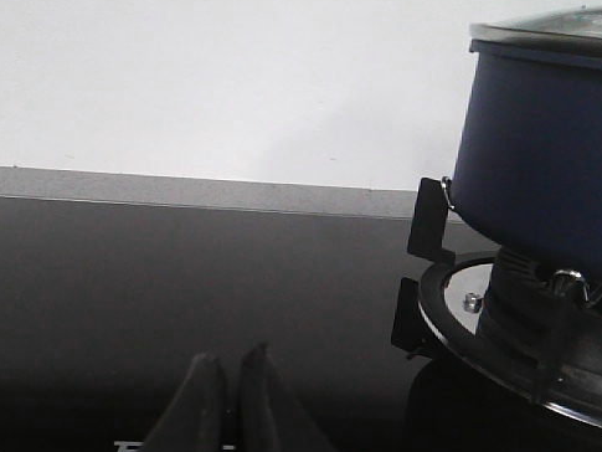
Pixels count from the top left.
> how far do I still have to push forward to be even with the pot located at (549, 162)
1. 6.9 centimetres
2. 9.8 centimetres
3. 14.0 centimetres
3
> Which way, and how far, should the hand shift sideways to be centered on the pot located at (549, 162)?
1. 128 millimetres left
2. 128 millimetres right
2
